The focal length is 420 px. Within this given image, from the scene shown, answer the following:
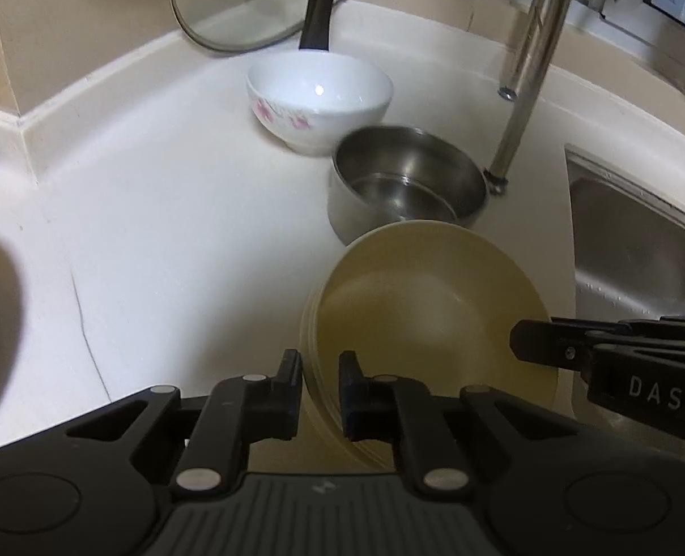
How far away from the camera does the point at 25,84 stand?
24.2 cm

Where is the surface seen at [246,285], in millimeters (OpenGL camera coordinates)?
(-60, -5, -261)

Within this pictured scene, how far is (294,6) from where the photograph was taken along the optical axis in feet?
1.779

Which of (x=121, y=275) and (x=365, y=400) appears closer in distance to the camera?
(x=365, y=400)

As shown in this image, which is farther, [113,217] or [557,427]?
[113,217]

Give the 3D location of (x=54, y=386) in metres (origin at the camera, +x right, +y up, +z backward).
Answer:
(-0.163, -0.064, -0.194)

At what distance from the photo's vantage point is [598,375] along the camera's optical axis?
12.4cm

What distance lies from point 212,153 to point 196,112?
7.6cm

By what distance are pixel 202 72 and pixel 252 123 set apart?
136 millimetres

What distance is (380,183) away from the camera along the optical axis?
0.332m

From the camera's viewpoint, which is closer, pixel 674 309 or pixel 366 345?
pixel 366 345

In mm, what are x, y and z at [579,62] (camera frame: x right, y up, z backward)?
(342, 300, -475)

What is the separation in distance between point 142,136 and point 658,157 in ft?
2.257

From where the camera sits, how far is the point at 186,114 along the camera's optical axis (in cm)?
37.4

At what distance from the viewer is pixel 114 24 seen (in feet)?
0.980

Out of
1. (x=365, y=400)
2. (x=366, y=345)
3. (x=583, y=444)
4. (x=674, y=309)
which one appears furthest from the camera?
(x=674, y=309)

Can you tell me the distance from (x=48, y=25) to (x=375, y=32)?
45.7 centimetres

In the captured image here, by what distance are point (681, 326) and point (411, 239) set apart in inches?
5.31

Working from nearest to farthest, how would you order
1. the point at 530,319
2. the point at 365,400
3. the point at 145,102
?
the point at 365,400
the point at 530,319
the point at 145,102

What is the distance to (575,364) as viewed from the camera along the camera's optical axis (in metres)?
0.153

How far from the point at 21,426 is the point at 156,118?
30.9 centimetres

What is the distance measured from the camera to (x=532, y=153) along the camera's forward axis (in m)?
0.429

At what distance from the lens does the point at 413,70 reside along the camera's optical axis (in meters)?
0.516
